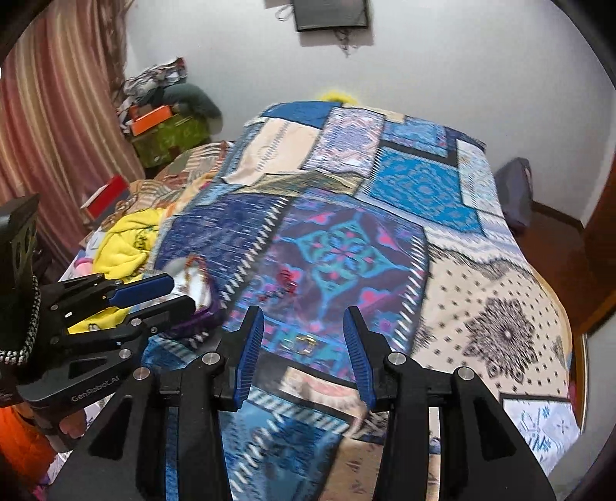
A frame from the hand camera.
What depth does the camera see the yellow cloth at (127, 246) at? 0.464 meters
